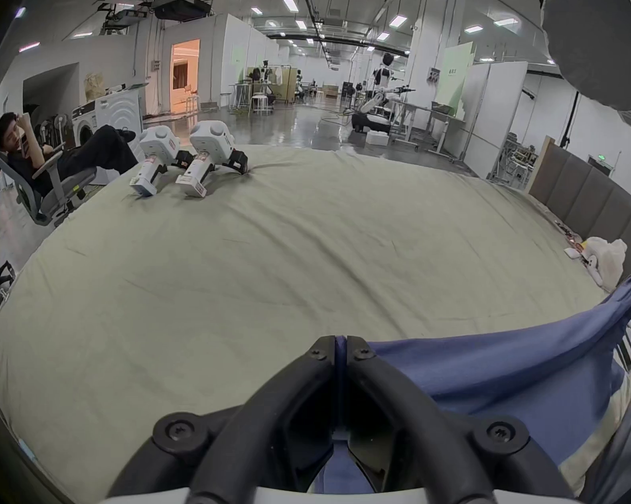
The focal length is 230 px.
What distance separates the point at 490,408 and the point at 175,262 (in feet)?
1.532

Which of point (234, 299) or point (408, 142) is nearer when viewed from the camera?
point (234, 299)

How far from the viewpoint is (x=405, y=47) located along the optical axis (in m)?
4.419

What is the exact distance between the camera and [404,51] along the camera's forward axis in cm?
454.2

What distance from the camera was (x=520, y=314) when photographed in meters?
0.302

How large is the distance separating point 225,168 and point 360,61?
6.958 metres

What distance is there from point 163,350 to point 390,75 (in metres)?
4.255

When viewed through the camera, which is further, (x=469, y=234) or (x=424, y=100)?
(x=424, y=100)

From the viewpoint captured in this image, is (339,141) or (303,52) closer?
(339,141)

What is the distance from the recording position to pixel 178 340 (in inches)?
9.56

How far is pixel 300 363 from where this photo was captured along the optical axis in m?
0.085

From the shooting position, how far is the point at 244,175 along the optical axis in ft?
2.101

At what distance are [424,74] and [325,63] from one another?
3072 millimetres

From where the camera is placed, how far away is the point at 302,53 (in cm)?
509.0

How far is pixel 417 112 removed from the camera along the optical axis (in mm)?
4001

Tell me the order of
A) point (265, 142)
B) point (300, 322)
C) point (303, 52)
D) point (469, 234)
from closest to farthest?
point (300, 322) < point (469, 234) < point (265, 142) < point (303, 52)

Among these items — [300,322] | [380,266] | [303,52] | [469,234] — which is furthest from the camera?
[303,52]

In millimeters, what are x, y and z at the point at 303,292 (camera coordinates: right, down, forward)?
(-18, 60, 329)

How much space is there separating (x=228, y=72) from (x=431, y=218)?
697.2 cm

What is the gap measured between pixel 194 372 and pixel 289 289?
177 millimetres

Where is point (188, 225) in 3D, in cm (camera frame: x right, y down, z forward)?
(-26.8, -5.1, 42.7)

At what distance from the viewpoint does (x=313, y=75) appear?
217.08 inches

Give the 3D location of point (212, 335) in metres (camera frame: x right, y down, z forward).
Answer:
(-0.131, 0.105, 0.257)
